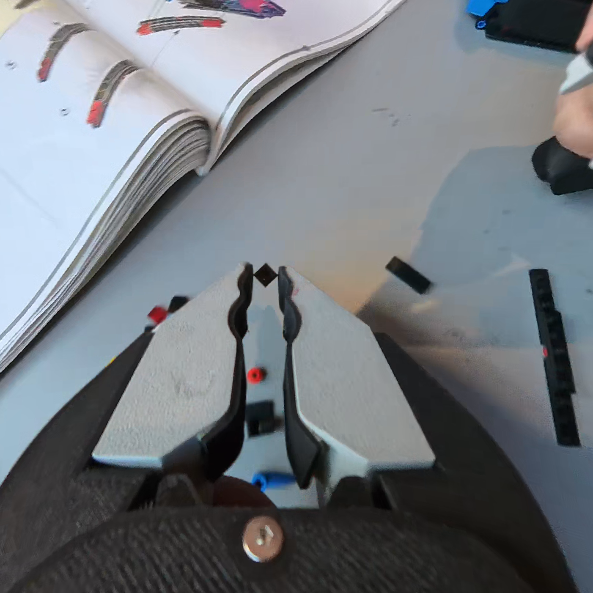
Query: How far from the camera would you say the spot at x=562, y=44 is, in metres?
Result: Approximately 0.234 metres.
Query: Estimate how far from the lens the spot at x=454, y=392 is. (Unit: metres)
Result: The camera is 0.180 metres from the spot at x=454, y=392.
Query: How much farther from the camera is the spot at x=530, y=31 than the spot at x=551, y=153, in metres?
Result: My estimate is 0.040 metres.
